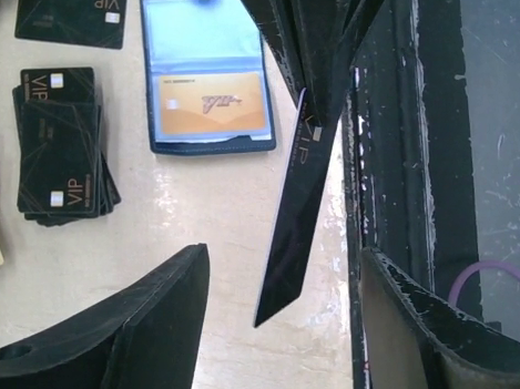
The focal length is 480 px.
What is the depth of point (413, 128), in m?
0.451
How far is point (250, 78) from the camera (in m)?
0.415
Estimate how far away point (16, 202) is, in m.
0.378
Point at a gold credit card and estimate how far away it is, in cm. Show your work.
Pixel: (211, 103)
Edges: (159, 105), (263, 101)
Size in pixels = sqrt((263 - 159)^2 + (105 - 101)^2) = 104 px
Actual size ≈ 8.5 cm
Depth = focal length * actual size / size in pixels = 480 * 8.5 / 104 = 39.2 cm
